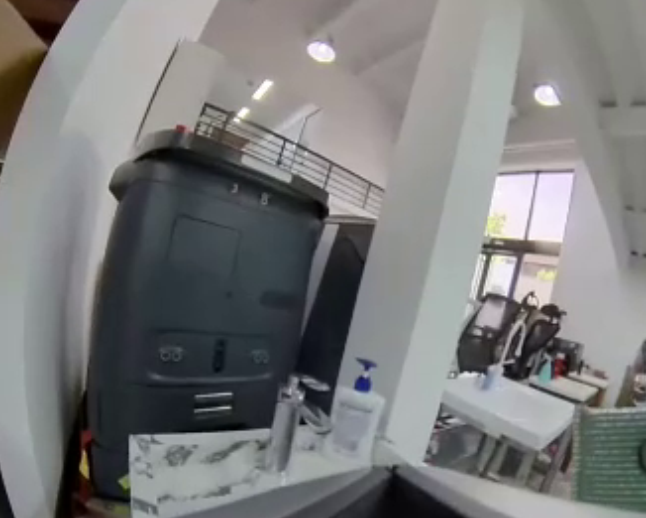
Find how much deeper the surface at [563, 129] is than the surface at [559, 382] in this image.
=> 98.7in
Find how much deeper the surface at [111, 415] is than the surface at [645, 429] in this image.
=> 18.8in
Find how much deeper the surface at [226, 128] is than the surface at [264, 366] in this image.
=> 170.7in
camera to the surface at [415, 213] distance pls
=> 29.2in
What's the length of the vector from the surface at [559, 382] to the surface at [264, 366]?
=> 83.4in
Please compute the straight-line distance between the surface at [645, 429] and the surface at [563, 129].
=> 239.1in
